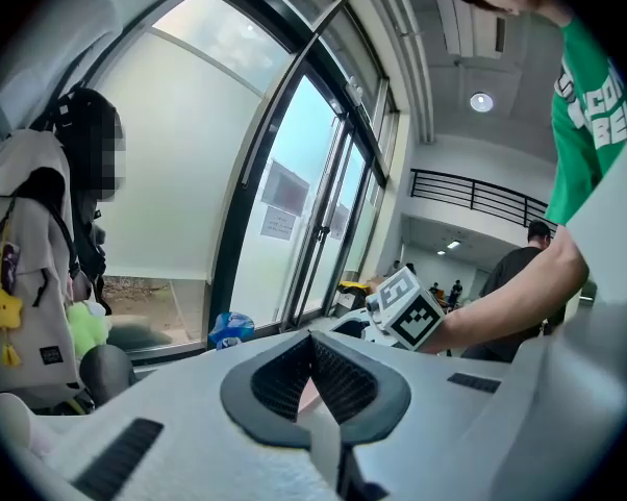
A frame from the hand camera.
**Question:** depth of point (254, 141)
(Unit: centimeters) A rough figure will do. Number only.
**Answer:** 75

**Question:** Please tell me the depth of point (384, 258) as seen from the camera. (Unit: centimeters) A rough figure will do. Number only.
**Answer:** 314

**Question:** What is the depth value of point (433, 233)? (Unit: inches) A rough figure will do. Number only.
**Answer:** 160

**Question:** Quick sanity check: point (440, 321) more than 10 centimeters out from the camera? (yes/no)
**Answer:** Yes

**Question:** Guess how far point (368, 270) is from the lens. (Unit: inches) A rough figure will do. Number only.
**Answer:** 111

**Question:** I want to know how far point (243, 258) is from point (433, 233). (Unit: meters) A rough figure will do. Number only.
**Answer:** 5.14

